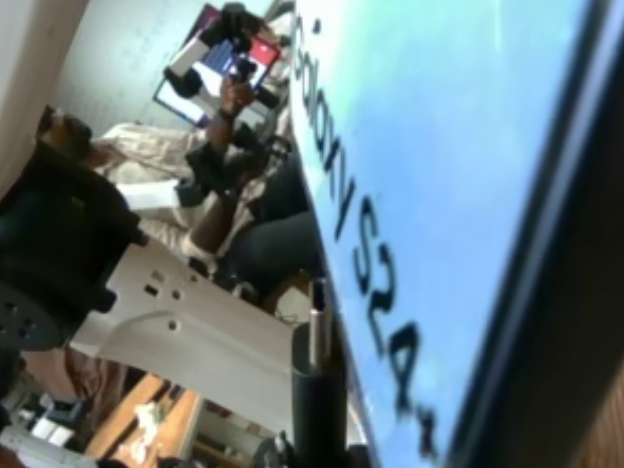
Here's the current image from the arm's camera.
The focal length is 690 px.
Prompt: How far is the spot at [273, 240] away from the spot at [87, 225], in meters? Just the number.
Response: 1.68

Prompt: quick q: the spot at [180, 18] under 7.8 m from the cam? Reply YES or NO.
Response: YES

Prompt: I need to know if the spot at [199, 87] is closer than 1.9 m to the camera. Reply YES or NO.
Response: NO

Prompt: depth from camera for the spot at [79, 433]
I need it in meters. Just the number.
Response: 2.55

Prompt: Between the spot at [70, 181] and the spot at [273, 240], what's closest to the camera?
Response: spot at [70, 181]

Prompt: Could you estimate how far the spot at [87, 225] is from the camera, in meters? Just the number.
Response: 0.39

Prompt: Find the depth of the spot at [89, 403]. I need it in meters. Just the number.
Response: 2.63

